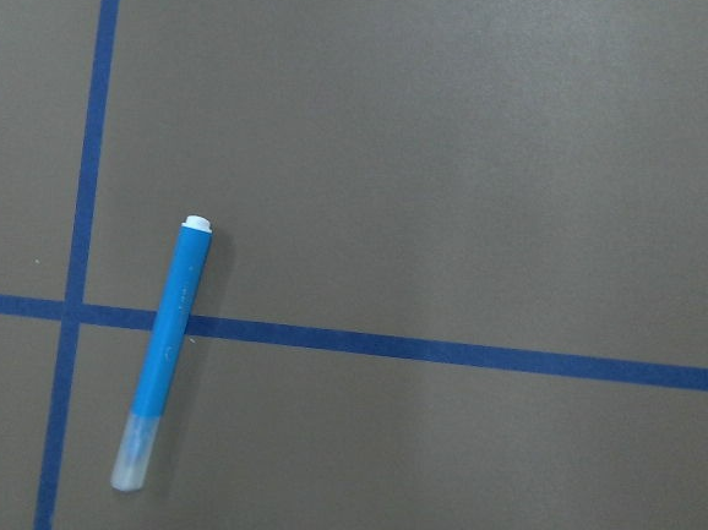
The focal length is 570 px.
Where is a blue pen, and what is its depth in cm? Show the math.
Position in the image: (195, 236)
Endpoints: (124, 490), (200, 218)
Size in pixels = √((200 − 124)² + (490 − 218)²) = 282 px
Physical size ≈ 13.3 cm
Distance = focal length × physical size / size in pixels = 570 × 13.3 / 282 = 26.9 cm
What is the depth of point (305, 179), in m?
0.28
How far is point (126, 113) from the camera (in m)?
0.29
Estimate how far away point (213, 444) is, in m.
0.27
